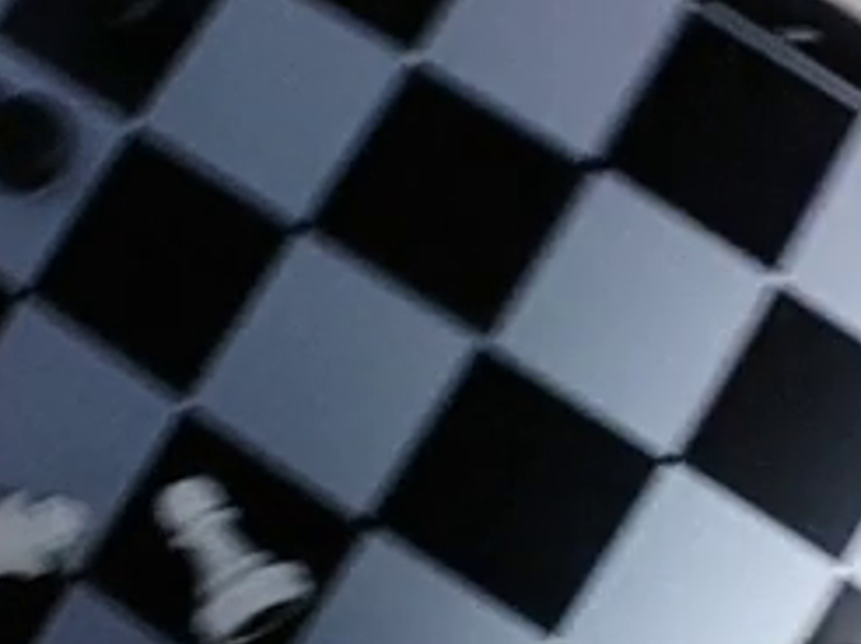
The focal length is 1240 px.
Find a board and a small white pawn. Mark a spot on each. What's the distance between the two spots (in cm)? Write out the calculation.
Board: at (425, 197), depth ≈ 18.5 cm
Small white pawn: at (246, 589), depth ≈ 18.0 cm
Offset in the image plane ≈ 6.4 cm
Depth offset = 18.5 − 18.0 = 0.5 cm
Straight-line distance = √(offset in the image plane² + depth offset²) = √(6.4² + 0.5²) = 6.4 cm
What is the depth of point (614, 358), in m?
0.179
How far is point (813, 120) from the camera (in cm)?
18.1
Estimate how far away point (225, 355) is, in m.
0.185
